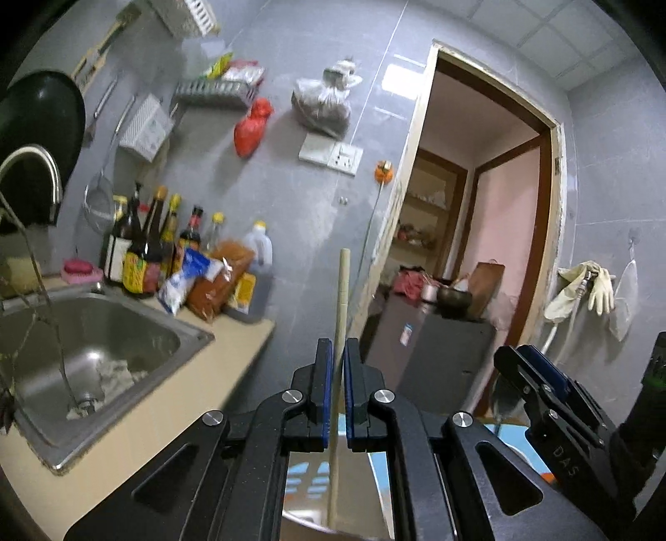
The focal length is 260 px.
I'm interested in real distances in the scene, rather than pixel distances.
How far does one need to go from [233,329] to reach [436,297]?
1.200 m

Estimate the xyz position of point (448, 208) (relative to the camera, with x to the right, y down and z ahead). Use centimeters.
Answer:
(98.3, -62.6, 199.3)

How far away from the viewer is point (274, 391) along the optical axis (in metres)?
0.726

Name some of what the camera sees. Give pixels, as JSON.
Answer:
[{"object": "sink", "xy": [104, 337]}, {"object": "pale wooden chopstick", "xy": [342, 300]}, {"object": "steel bowl", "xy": [354, 491]}]

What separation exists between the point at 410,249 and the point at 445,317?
1054mm

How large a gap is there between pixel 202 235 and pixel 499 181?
186.6cm

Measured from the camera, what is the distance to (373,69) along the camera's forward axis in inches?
25.54

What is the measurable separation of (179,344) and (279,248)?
381mm

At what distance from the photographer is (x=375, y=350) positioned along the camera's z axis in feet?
4.953

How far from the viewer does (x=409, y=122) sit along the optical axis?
0.681 m

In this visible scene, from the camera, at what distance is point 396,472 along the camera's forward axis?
51mm

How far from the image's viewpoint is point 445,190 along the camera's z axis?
2.050m

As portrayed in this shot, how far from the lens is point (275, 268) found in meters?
0.696

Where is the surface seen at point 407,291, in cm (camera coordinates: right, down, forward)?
(50.9, 7.6, 174.6)

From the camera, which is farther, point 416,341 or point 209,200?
point 416,341

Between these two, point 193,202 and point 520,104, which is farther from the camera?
point 520,104

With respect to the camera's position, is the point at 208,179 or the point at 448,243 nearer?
the point at 208,179

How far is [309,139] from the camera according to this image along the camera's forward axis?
0.657 meters
